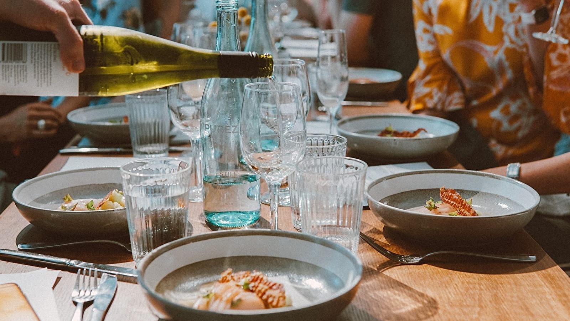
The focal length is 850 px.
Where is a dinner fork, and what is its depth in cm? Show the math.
Location: (420, 258)
Opposite edges: (360, 237), (534, 259)
Apparent size = √((534 - 360)² + (259 - 237)²) = 175 px
Real size ≈ 19.8 cm
Distance from the camera = focal length · real size / apparent size = 850 · 19.8 / 175 = 96.2 cm
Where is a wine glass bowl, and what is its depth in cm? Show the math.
Location: (272, 133)
Opposite edges: (271, 80), (273, 228)
Apparent size = √((273 - 271)² + (228 - 80)²) = 148 px
Real size ≈ 16.6 cm
Distance from the camera = focal length · real size / apparent size = 850 · 16.6 / 148 = 95.3 cm
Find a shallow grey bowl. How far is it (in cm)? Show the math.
Location: (252, 252)
Opposite edges: (139, 272), (360, 274)
Apparent size = √((360 - 139)² + (274 - 272)²) = 221 px
Real size ≈ 22.4 cm
Distance from the camera = focal length · real size / apparent size = 850 · 22.4 / 221 = 86.2 cm
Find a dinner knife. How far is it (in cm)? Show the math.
Location: (110, 149)
Opposite edges: (59, 151), (188, 148)
Apparent size = √((188 - 59)² + (151 - 148)²) = 129 px
Real size ≈ 21.4 cm
Distance from the camera = focal length · real size / apparent size = 850 · 21.4 / 129 = 141.0 cm
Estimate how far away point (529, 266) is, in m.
0.942
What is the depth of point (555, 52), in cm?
166.8
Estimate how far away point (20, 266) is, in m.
0.939
